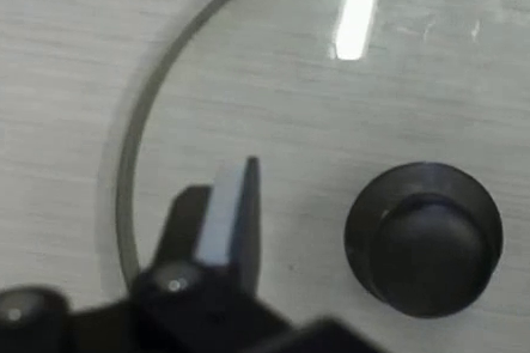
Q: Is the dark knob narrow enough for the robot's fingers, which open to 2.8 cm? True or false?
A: False.
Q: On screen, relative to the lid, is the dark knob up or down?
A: Down.
